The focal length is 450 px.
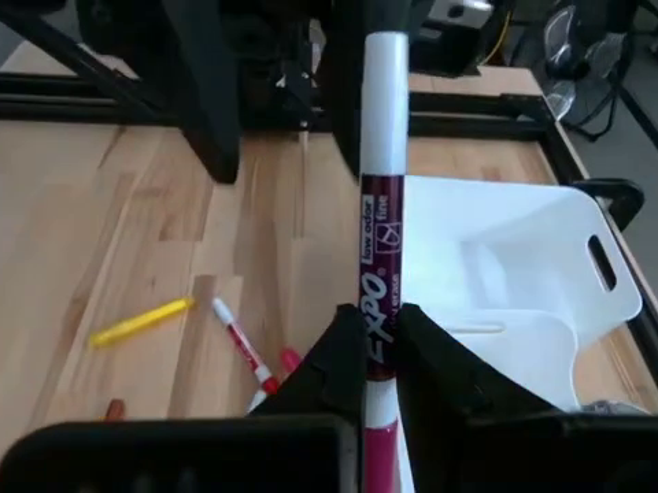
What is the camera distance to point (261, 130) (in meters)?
0.557

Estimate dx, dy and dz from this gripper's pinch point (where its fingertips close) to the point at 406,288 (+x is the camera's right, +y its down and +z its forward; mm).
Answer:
(60, 21, 311)

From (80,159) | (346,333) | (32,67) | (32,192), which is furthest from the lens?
(32,67)

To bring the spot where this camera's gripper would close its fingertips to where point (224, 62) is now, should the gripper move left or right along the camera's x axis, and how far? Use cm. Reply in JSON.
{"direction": "left", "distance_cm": 3.7}

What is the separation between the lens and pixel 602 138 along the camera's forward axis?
2.051m

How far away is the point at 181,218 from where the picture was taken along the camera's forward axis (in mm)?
460

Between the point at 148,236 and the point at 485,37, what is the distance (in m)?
0.370

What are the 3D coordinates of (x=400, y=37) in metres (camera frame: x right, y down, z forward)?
(0.016, -0.047, 0.099)

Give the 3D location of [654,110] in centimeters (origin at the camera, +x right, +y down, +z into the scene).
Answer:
(167.2, -70.0, 222.3)

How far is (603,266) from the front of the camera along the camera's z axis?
1.304 ft

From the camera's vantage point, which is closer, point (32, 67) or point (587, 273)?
point (587, 273)

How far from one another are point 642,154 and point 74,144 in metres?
2.297

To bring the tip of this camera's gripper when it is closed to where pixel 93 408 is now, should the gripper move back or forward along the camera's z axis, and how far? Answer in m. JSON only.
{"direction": "forward", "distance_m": 0.228}

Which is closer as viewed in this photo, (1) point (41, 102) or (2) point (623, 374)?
(2) point (623, 374)

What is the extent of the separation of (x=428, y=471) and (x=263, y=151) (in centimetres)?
49.5

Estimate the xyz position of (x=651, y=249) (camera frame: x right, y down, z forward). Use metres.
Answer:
(1.216, 0.013, 1.631)

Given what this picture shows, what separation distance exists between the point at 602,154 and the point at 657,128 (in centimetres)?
43.5

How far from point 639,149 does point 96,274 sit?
2354mm

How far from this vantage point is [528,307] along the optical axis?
41.2 cm

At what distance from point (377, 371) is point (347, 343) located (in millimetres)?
20

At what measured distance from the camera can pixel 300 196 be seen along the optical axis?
0.490 meters

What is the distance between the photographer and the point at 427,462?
0.235ft

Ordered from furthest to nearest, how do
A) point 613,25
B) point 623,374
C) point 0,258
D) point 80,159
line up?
1. point 613,25
2. point 80,159
3. point 0,258
4. point 623,374

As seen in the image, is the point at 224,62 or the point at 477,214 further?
the point at 477,214

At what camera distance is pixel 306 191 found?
1.625 ft

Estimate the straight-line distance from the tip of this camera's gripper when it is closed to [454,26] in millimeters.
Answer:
128

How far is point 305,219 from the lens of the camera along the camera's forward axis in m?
0.469
